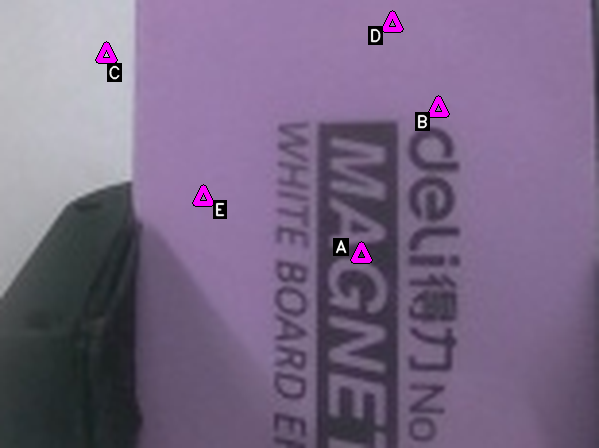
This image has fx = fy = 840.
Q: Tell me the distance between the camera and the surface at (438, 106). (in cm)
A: about 7.8 cm
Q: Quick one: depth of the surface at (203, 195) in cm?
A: about 8.0 cm
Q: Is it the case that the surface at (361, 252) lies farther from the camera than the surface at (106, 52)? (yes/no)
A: no
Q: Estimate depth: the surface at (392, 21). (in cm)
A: about 7.9 cm
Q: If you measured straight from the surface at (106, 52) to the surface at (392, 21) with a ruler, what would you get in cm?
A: about 17.1 cm
